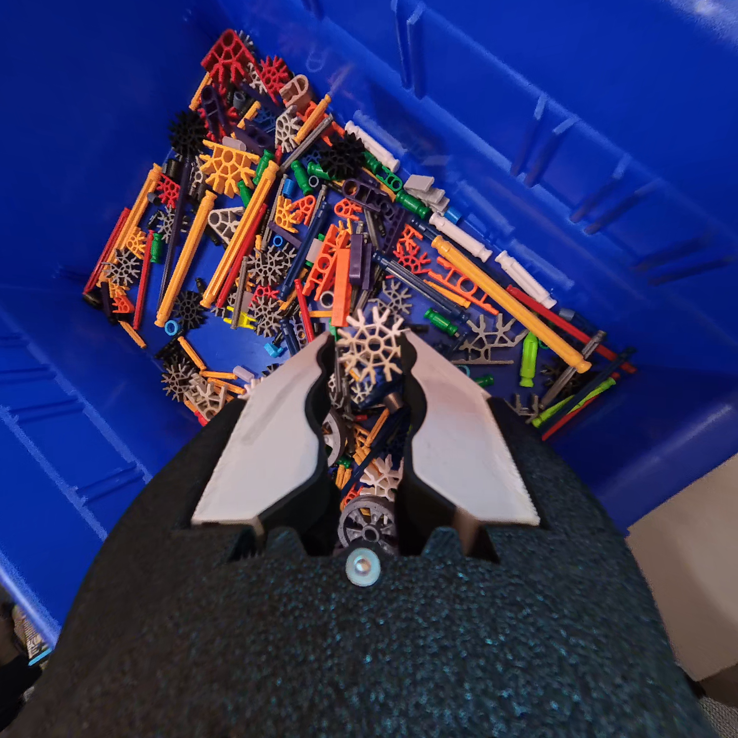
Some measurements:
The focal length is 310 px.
what is distance between the surface at (554, 207) and the surface at (640, 532)
A: 20.0 inches
B: 6.0 inches
C: 9.0 inches
D: 13.4 inches
Answer: B
Now determine: the surface at (445, 351) or the surface at (673, 182), which is farther from the camera?
A: the surface at (673, 182)
B: the surface at (445, 351)
Answer: B
Less than 3 inches from the camera: is that where the surface at (307, 369) is?
A: Yes
B: No
Answer: B
Estimate depth: the surface at (620, 611).
A: 1.9 inches
B: 1.3 inches
Answer: A
Not the pixel distance, the real one: how far is the surface at (620, 611) from the surface at (673, 182)?
A: 1.6 inches
B: 3.3 inches
Answer: B
please estimate depth for the surface at (554, 207)
A: 3.8 inches
B: 7.1 inches
Answer: A
Depth check: which is nearer the camera, the surface at (640, 532) or the surface at (317, 719)?
A: the surface at (640, 532)
B: the surface at (317, 719)
Answer: B
The surface at (317, 719) to the surface at (445, 351), how far?
A: 17.4 inches
B: 5.3 inches
C: 9.6 inches
D: 31.8 inches
Answer: B
